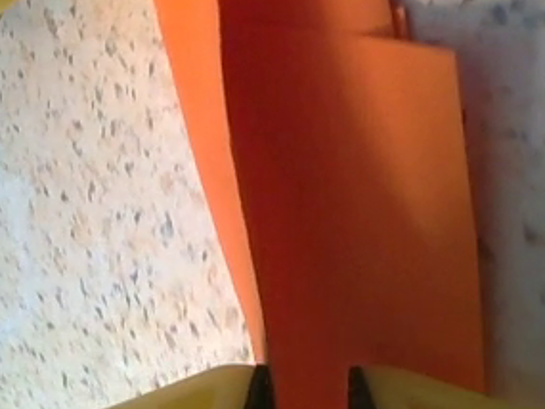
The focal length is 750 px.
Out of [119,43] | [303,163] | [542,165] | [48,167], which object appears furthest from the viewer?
[48,167]

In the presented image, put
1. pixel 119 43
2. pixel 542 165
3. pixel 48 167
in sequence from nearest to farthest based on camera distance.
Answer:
pixel 542 165, pixel 119 43, pixel 48 167

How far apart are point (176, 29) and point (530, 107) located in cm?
6.2

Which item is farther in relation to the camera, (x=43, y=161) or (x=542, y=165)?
(x=43, y=161)

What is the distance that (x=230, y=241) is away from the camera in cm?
12.4

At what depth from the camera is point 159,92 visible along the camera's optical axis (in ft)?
0.426

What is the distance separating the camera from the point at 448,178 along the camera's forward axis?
0.087 metres

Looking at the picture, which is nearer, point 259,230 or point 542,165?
point 542,165

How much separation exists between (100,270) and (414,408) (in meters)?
0.101

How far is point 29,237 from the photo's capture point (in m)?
0.190

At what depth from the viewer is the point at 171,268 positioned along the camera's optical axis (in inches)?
5.61

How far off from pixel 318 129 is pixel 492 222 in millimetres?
25

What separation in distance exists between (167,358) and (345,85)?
8.1 centimetres

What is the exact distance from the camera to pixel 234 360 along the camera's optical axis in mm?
135

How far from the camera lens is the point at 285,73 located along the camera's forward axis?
0.098 m

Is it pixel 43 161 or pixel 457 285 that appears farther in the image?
pixel 43 161

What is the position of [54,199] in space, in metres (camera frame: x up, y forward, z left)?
(0.001, 0.173, 0.050)

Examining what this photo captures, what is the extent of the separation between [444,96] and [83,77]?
0.287 feet

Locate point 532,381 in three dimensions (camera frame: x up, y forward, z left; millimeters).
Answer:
(-20, 89, -30)

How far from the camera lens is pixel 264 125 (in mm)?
103

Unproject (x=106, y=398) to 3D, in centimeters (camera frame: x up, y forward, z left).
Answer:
(-4.4, 18.0, 3.8)

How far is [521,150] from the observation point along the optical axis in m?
0.081

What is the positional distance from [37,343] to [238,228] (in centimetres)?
10.7
